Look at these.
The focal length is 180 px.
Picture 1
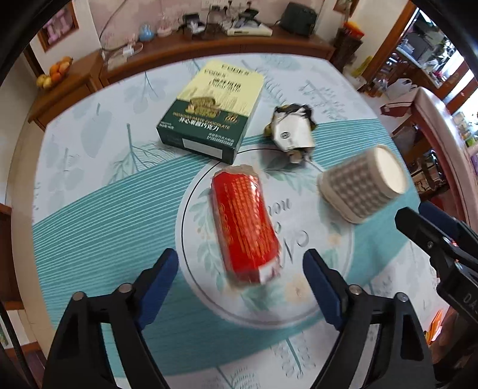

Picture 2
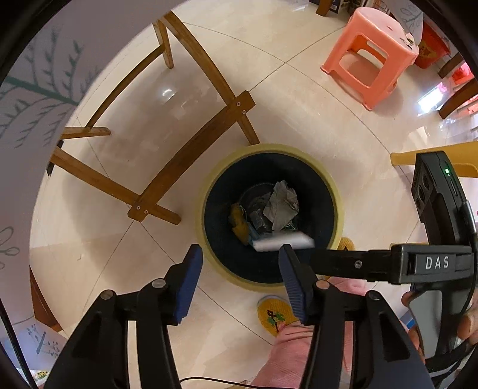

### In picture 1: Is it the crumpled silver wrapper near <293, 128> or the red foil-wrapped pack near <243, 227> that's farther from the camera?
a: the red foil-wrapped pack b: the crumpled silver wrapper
b

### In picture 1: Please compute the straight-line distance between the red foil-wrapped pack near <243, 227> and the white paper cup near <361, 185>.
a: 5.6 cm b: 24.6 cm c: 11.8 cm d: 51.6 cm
c

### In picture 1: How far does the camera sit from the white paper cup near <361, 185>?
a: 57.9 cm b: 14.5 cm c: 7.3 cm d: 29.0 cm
b

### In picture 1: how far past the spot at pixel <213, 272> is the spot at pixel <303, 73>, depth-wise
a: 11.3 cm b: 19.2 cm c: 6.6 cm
a

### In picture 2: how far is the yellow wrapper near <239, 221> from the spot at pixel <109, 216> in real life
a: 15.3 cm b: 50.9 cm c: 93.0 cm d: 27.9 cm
b

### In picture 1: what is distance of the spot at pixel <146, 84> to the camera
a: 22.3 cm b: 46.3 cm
a

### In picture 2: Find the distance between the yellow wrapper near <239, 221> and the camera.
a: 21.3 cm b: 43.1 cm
b

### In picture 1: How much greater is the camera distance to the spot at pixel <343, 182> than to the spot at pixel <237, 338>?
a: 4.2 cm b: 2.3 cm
b

